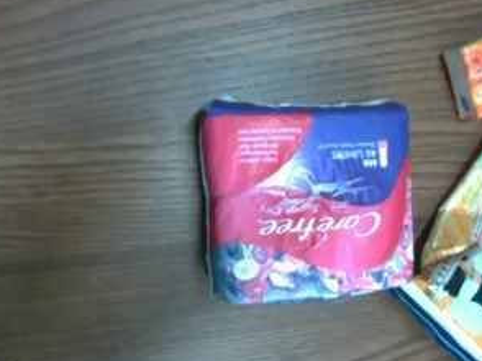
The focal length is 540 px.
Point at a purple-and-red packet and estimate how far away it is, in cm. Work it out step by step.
Pixel: (305, 164)
Edges: (209, 202), (409, 195)
Size in pixels = √((409 - 209)² + (202 - 195)²) = 200 px
Physical size ≈ 12.7 cm
Distance = focal length · physical size / size in pixels = 540 · 12.7 / 200 = 34.3 cm
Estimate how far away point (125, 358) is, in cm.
35.7
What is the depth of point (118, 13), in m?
0.340
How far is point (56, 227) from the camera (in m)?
0.341
